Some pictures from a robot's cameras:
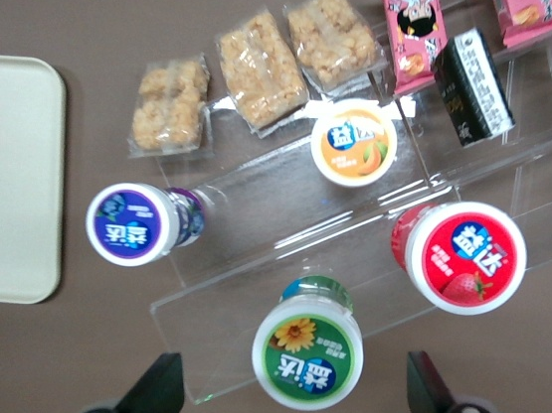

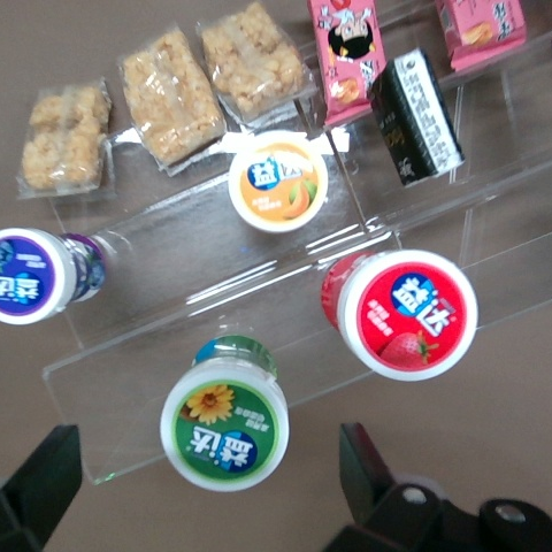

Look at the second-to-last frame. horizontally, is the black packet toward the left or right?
right

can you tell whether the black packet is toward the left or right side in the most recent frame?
right

